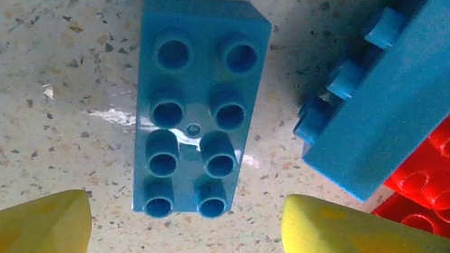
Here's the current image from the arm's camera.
If the blue two-by-four brick @ (195, 102) should be pushed away from the bigger blue brick @ (406, 111), do the fingers go on its right or left side in the camera image? -> right
If the gripper were lined up over the bigger blue brick @ (406, 111) but meant to reach the blue two-by-four brick @ (195, 102), which way should it shift in the image, right or left? -> left
